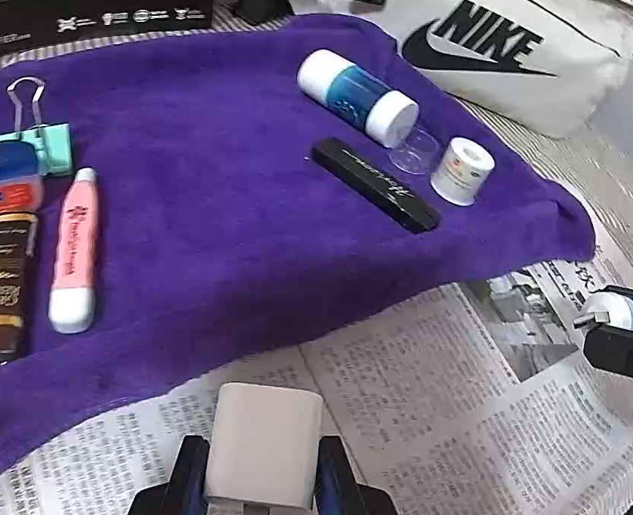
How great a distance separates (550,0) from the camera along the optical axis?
1.092 feet

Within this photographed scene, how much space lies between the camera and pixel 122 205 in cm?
20.6

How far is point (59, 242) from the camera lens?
0.563 feet

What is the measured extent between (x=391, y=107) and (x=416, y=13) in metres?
0.134

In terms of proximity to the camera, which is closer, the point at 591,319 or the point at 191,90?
the point at 591,319

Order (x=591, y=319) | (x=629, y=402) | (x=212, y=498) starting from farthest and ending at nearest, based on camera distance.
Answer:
(x=629, y=402) → (x=591, y=319) → (x=212, y=498)

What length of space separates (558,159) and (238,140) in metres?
0.304

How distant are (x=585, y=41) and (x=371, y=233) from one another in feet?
1.039

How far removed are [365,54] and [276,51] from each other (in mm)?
71

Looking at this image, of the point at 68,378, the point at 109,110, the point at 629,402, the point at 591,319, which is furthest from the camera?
the point at 109,110

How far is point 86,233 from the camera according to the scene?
176 millimetres

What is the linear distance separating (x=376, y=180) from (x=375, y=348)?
9.7 cm

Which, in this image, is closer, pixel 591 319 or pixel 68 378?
pixel 68 378

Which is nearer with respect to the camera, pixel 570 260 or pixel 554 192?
pixel 554 192

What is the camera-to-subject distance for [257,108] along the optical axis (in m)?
0.288

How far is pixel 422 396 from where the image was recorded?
18.6 cm

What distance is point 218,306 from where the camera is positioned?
0.479 feet

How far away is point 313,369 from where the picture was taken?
18.2cm

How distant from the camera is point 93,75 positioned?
0.247 m

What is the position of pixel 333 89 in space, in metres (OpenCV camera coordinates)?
(0.013, -0.109, 0.286)

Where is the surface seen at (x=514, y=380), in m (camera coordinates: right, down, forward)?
(0.098, 0.056, 0.205)

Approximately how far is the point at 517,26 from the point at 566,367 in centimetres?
28.5

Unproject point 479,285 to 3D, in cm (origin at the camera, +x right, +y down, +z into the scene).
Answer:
(8.9, 1.3, 24.2)
